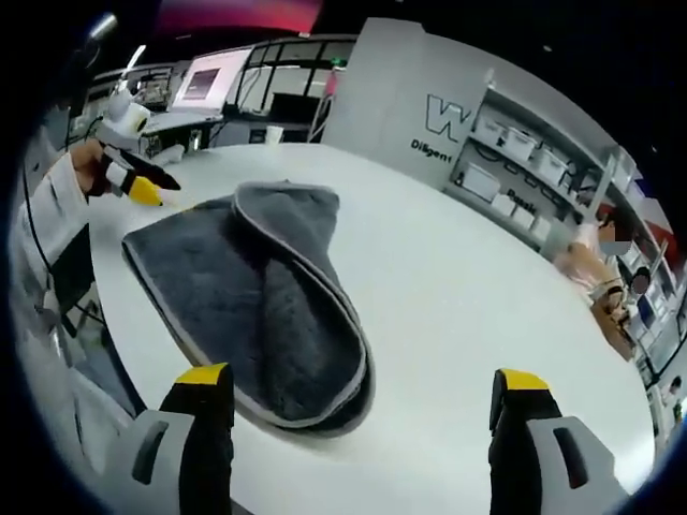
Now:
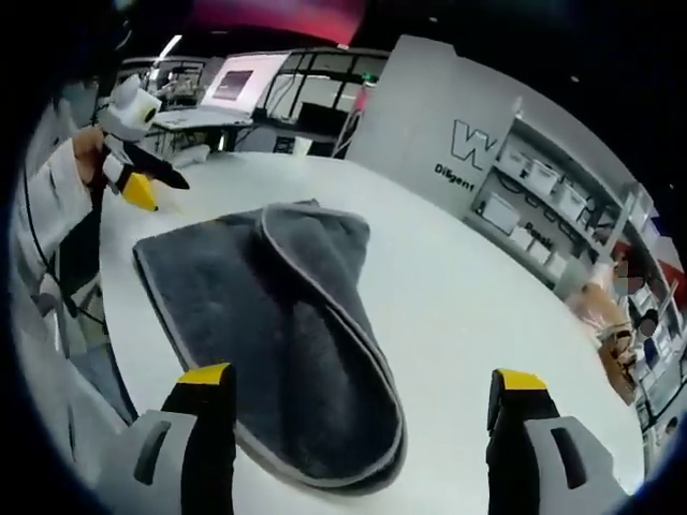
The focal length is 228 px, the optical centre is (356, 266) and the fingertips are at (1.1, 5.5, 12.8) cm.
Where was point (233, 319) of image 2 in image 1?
[215, 286]
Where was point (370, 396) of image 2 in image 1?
[338, 336]
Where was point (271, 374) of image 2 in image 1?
[248, 327]
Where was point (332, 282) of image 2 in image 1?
[299, 242]
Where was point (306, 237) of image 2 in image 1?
[277, 209]
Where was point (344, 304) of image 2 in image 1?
[309, 257]
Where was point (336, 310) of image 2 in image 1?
[302, 263]
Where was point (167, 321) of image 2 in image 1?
[157, 297]
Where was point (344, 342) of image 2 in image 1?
[310, 289]
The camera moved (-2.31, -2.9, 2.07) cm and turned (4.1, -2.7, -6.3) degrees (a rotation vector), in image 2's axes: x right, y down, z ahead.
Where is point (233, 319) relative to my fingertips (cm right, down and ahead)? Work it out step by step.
In image 1: (215, 286)
Lens distortion: too large to triangulate
Estimated depth: about 17.8 cm
Right of the camera: about -11.0 cm
Down from the camera: about 4.7 cm
From the fingertips = (right, down, depth) - fingertips = (-11.0, 4.7, 17.8) - (1.1, 5.5, 12.8) = (-12.1, -0.8, 5.0) cm
Between the fingers? no
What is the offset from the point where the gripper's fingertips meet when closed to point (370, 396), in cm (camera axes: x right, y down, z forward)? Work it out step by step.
In image 1: (338, 336)
Lens distortion: too large to triangulate
Estimated depth: about 13.8 cm
Right of the camera: about 1.0 cm
Down from the camera: about 9.0 cm
From the fingertips = (right, down, depth) - fingertips = (1.0, 9.0, 13.8) - (1.1, 5.5, 12.8) = (-0.1, 3.5, 1.0) cm
Between the fingers? no
